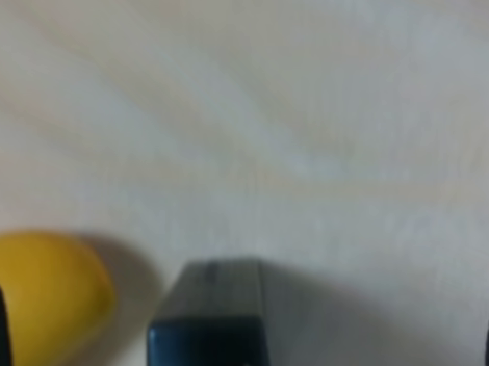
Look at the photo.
1. I'm trying to aim at the bottle at (208, 328) — tell me the sideways and up/down shift. Report lengths in cm.
0.8 centimetres left, 2.5 centimetres down.
2. my fingertips and the mango at (29, 297): how far apart (cm)?
Around 14.5 centimetres.
3. The bottle at (208, 328): still ahead of the fingertips after they advance 1 centimetre in the direction they face? Return a boolean.
True
